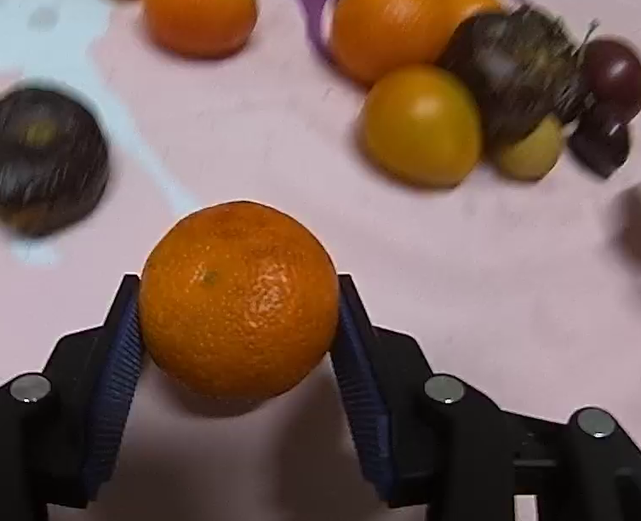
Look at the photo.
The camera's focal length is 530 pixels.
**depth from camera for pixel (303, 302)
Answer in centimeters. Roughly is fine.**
11

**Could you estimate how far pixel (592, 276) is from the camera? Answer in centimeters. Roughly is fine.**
18

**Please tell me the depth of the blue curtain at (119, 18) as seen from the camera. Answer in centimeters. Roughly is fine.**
not in frame

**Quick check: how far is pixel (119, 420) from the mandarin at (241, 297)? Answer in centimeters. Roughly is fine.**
3

